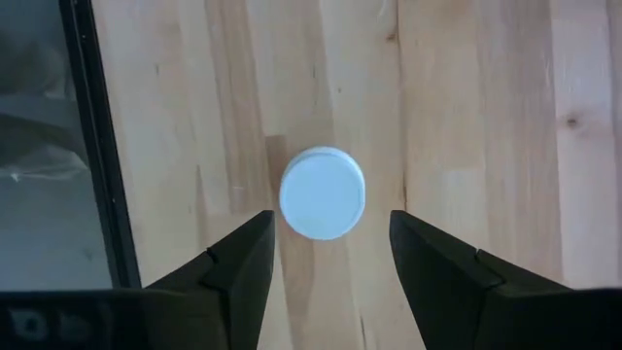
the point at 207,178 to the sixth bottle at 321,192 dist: 0.10 meters
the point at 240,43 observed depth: 0.19 meters
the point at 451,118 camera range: 0.19 meters
